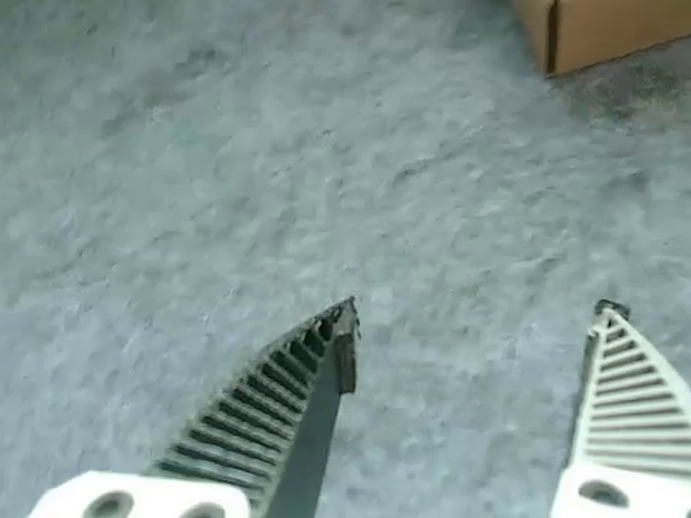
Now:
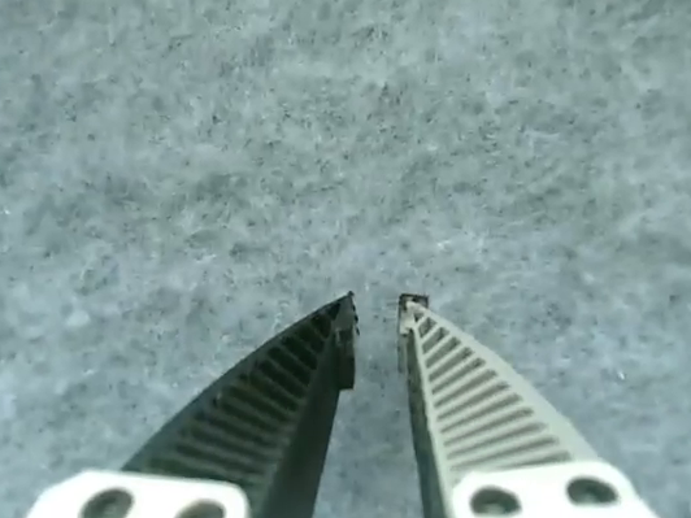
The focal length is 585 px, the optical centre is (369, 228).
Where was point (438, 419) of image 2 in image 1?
on the gripper
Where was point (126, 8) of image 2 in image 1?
[285, 294]
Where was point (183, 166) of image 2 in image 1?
hidden
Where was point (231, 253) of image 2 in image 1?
[342, 498]
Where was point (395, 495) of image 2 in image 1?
out of view
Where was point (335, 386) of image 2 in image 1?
on the gripper
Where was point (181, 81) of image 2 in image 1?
hidden
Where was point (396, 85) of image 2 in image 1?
[483, 374]
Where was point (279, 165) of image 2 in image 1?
[388, 427]
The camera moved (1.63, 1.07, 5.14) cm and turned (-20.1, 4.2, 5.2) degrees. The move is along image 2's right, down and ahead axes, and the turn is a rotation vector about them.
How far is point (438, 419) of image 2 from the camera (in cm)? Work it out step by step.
Match in image 1: it moves with the camera, so can't triangulate
Depth by eye ≈ 9.3 cm
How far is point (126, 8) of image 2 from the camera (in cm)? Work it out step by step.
Match in image 1: (285, 294)
Lens distortion: small
Without the rotation = (285, 294) rotated by (20.1, -4.2, -5.2) degrees = (235, 95)
Shift in x = 235 − 126 = 109 px
Pixels from centre = 235 − 369 = -134 px
Depth = (focal length × move right − pixels from centre × move ahead) ÷ shift = (585 × 1.63 − (-134) × 5.14) ÷ 109 = (953.55 − (-688.76)) ÷ 109 = 1642.31 ÷ 109 = 15.1 cm
